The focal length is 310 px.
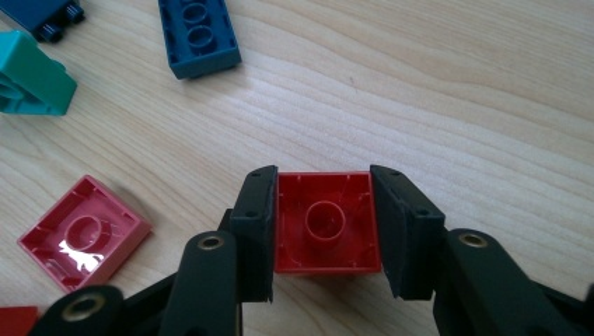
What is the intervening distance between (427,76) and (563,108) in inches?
2.32

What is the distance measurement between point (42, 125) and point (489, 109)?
20.5cm

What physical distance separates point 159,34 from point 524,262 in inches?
7.66

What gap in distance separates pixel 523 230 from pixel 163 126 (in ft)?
0.505

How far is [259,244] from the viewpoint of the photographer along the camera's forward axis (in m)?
0.071

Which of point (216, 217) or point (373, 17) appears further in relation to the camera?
point (373, 17)

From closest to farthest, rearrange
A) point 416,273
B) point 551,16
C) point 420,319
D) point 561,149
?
point 416,273 → point 420,319 → point 561,149 → point 551,16

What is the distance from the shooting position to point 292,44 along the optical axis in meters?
0.153

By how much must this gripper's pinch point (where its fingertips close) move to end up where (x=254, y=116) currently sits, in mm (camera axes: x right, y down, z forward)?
(-28, -30, 25)

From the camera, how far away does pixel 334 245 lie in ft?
0.290

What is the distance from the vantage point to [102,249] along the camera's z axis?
0.110 metres

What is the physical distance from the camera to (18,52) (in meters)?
0.120

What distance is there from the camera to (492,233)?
0.114 meters

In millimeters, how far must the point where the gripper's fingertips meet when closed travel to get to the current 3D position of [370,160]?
29

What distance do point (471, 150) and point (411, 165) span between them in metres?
0.027

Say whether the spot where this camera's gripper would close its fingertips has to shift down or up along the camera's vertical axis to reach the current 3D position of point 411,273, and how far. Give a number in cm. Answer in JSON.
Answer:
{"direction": "down", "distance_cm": 1.8}

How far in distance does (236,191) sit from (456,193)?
3.46 inches

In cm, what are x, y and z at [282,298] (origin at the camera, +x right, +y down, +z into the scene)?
(-0.5, 4.7, 10.8)

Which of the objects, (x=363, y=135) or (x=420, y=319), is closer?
(x=420, y=319)

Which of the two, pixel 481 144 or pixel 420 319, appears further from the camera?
pixel 481 144

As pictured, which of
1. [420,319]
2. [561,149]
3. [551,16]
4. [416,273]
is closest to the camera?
[416,273]

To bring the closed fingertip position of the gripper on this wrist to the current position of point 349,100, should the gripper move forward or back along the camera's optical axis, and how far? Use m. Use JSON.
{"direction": "forward", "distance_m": 0.027}

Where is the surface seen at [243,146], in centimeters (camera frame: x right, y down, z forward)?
(-2.3, -0.9, 13.2)

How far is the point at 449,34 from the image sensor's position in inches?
5.96

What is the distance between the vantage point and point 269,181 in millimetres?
86

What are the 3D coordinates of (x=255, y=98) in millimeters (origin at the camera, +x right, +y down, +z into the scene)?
(-19, -32, 142)

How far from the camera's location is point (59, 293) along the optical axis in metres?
0.112
